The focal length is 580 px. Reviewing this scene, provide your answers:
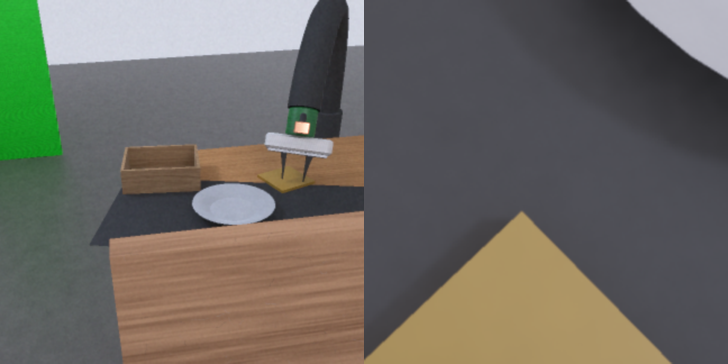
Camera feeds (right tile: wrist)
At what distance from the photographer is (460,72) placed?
0.453 ft

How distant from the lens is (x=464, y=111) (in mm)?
135

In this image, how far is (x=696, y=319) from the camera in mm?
134

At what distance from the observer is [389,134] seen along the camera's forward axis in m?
0.129

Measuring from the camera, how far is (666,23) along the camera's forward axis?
13.3cm

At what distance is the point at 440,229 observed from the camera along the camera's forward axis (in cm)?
12.5
